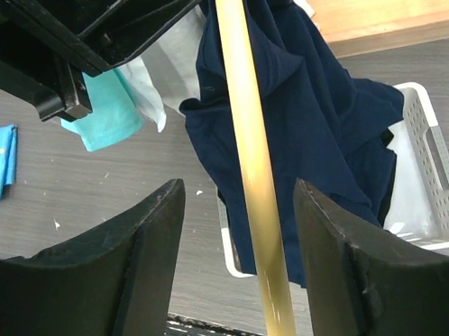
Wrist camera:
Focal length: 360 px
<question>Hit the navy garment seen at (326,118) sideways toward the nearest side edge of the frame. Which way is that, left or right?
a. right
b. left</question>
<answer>a.</answer>
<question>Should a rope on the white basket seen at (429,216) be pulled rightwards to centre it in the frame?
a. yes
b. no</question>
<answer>b.</answer>
